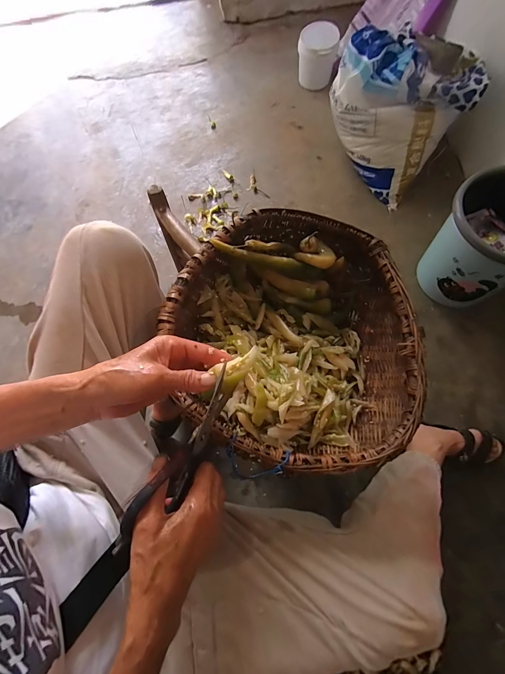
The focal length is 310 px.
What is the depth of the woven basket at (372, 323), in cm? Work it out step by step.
Endpoints: (158, 334), (424, 335)
True span ≈ 39.6 cm
Span in pixels = √((424 − 158)² + (335 − 334)²) = 266 px
Distance = focal length × true span / span in pixels = 310 × 39.6 / 266 = 46.2 cm
